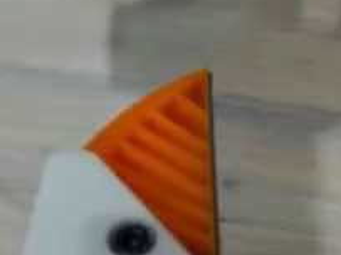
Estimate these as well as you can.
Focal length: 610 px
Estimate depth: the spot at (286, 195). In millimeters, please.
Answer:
409 mm
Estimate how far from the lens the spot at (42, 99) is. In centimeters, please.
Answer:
39.8 cm
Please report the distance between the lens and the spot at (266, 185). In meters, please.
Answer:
0.408 m
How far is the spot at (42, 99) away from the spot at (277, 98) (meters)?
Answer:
0.152 m
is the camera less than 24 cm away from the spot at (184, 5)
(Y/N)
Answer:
N
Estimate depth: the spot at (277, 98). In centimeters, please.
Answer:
39.7 cm
